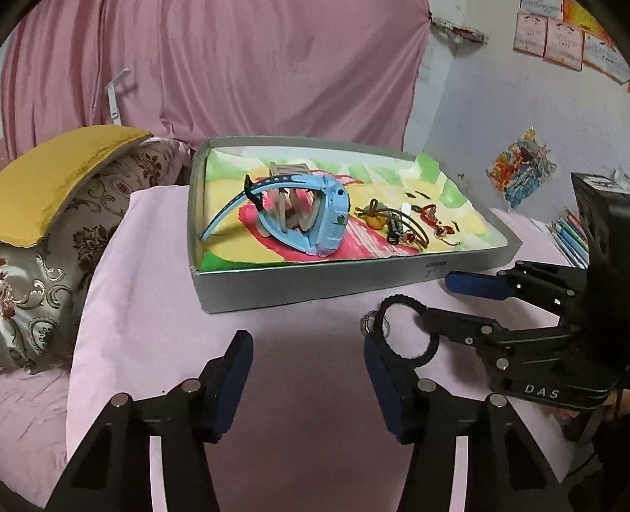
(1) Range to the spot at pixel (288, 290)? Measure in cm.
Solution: That's 14.7 cm.
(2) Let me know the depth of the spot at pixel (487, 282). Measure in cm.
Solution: 16.1 cm from the camera.
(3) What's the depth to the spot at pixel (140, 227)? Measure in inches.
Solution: About 7.2 in from the camera.
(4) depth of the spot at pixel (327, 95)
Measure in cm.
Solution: 109.8 cm from the camera.
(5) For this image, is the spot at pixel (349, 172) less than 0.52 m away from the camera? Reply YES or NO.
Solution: YES
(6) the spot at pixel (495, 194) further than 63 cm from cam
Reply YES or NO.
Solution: YES
